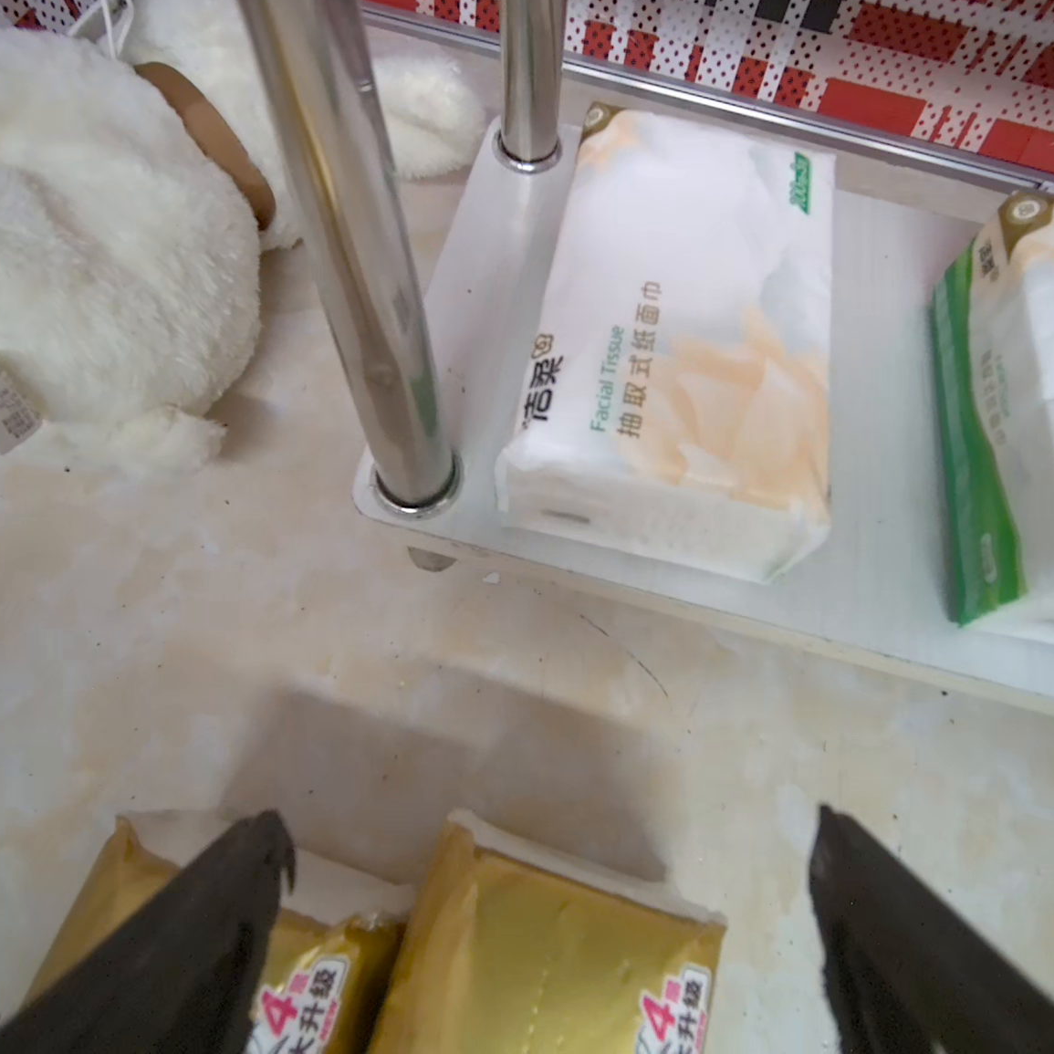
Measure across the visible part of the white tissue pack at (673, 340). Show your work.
Physical span ≈ 8.2 cm
Edge pixels: (542, 309), (827, 377)
Span in the image = √((827 - 542)² + (377 - 309)²) = 293 px
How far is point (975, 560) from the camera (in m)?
0.198
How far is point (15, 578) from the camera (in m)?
0.254
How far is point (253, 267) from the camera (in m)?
0.263
